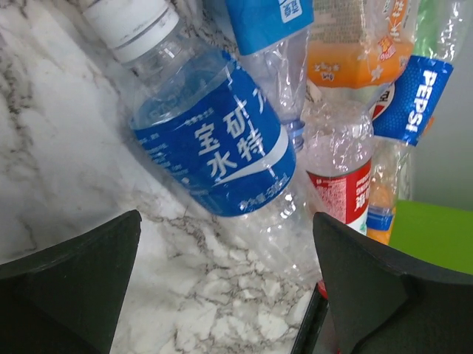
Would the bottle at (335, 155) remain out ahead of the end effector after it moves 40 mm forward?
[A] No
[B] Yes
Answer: B
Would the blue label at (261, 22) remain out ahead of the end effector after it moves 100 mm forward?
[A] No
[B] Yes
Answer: A
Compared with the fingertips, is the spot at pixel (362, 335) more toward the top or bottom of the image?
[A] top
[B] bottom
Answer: B
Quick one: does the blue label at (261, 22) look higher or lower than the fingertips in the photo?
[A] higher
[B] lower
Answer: A
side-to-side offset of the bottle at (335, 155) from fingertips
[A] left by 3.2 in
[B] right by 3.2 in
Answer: B
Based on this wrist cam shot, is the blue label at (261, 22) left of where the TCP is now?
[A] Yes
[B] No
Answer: B
